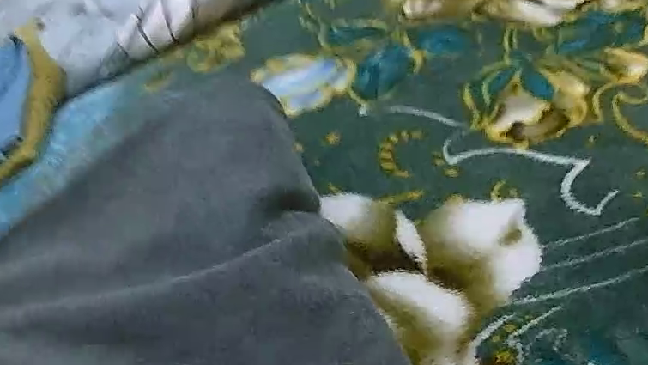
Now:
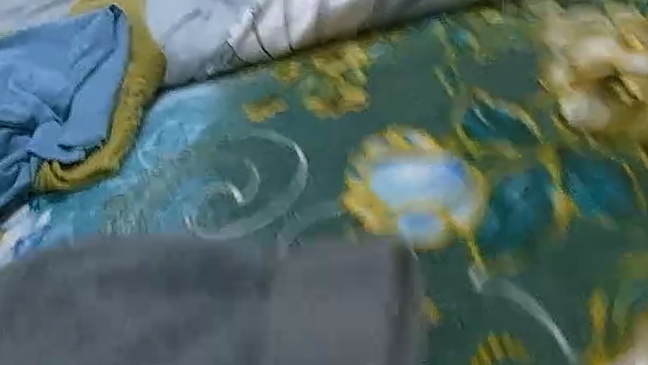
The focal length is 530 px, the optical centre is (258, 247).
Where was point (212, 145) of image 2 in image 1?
[119, 116]
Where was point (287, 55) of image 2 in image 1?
[170, 45]
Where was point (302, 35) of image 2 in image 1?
[181, 25]
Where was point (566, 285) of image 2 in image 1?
[437, 93]
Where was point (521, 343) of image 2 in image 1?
[412, 131]
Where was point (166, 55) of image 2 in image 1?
[64, 68]
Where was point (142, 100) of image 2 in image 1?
[50, 106]
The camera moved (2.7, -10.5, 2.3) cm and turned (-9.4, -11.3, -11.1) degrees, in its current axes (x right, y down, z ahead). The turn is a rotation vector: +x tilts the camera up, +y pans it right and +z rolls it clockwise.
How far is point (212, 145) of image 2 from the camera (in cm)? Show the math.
Match in image 1: (119, 116)
Lens distortion: too large to triangulate
Depth by eye ≈ 34.8 cm
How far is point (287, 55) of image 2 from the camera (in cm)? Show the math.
Match in image 1: (170, 45)
Lens distortion: too large to triangulate
Depth by eye ≈ 38.7 cm
